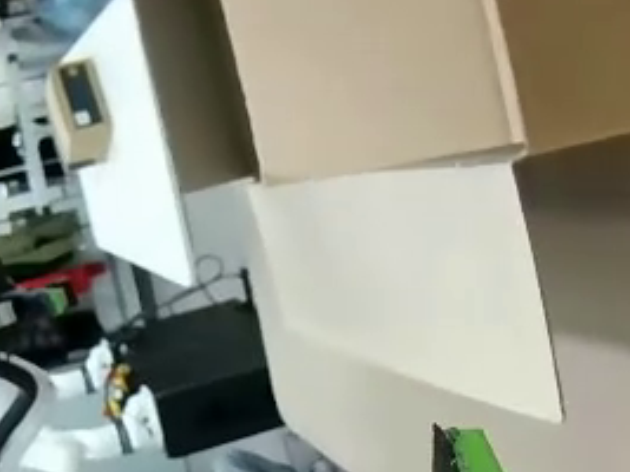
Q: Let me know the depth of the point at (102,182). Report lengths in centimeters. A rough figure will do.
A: 199 cm.
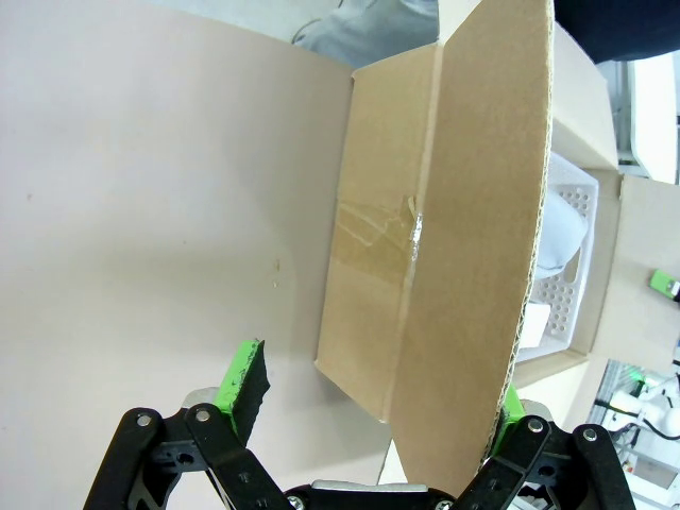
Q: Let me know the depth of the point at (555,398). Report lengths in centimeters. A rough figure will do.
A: 38 cm.
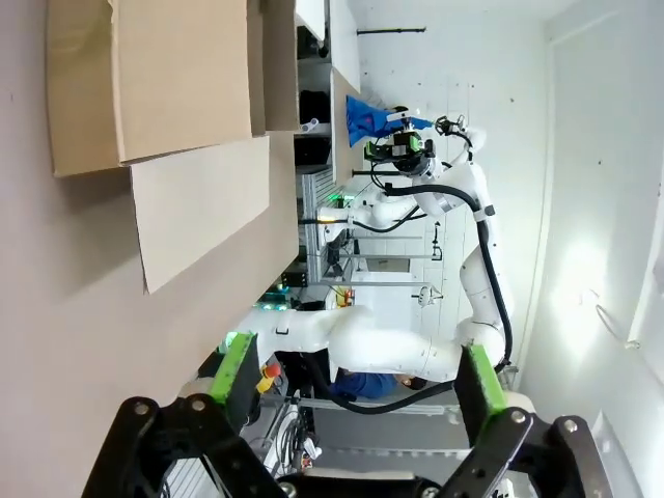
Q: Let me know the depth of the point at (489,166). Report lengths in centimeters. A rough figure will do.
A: 312 cm.
